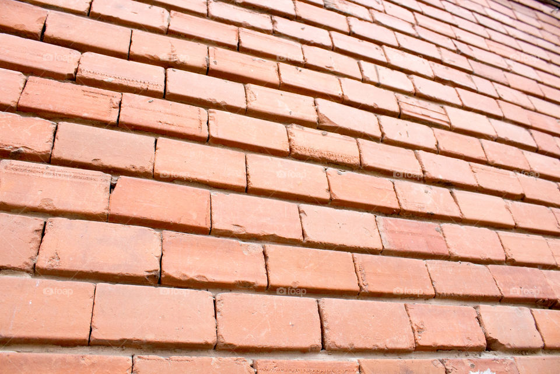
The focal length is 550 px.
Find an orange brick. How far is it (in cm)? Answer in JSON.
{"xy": [153, 317], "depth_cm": 79.6}
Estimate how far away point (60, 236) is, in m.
0.801
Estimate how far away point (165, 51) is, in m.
1.032
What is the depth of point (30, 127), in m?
0.861
